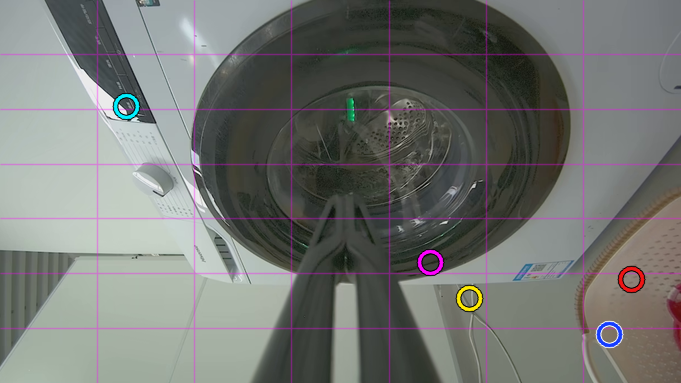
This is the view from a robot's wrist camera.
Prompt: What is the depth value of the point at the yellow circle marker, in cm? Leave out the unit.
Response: 107.0

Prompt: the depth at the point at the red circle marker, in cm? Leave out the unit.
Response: 38.7

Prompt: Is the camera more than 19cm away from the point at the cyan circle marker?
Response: yes

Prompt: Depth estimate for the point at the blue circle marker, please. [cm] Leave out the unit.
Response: 41.3

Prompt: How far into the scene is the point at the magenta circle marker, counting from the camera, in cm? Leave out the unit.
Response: 49.0

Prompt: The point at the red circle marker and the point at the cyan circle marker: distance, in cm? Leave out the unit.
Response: 77.9

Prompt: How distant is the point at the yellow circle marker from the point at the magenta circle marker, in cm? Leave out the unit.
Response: 73.6

